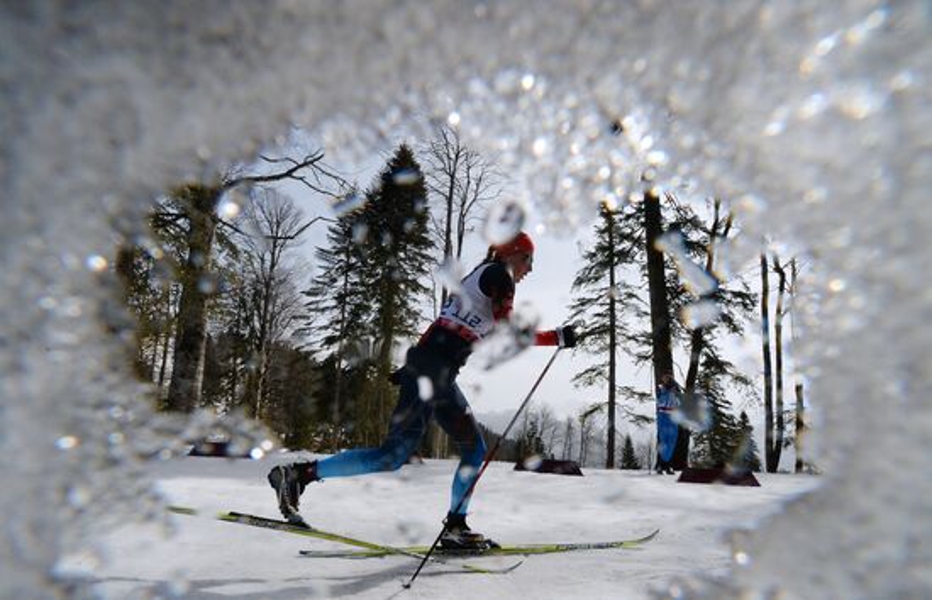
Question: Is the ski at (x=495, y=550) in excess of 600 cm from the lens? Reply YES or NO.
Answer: NO

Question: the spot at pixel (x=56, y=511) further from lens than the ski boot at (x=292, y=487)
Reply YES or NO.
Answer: NO

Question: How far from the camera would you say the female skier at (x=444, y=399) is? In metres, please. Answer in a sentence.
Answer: In camera coordinates, the female skier at (x=444, y=399) has a depth of 3.561 m.

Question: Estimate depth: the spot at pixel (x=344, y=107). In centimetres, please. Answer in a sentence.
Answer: The distance from the camera to the spot at pixel (x=344, y=107) is 162.2 cm.

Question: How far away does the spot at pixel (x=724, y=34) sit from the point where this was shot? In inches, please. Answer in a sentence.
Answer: From the viewpoint of this photo, the spot at pixel (x=724, y=34) is 53.4 in away.

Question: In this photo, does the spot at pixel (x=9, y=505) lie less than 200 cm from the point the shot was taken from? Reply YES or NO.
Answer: YES

